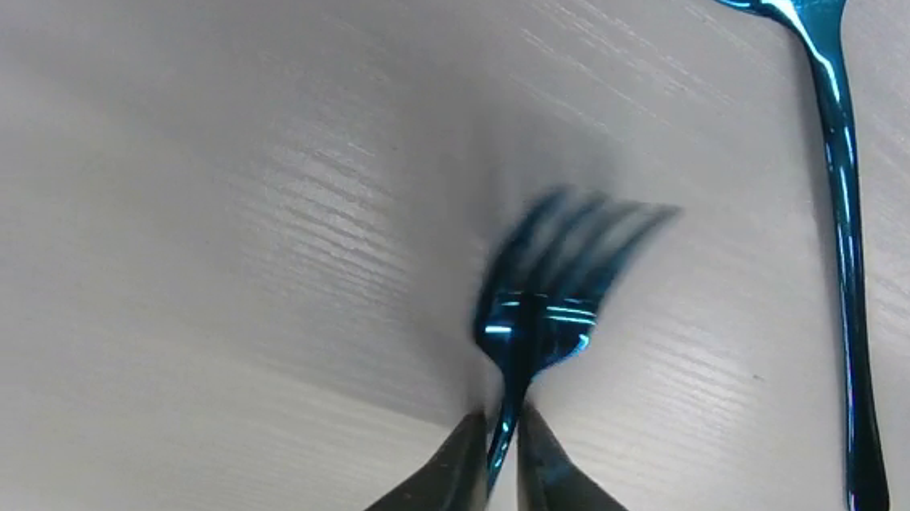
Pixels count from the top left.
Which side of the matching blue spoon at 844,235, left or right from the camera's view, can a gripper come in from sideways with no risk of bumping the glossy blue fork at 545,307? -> Right.
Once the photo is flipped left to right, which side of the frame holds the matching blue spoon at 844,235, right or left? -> Left.
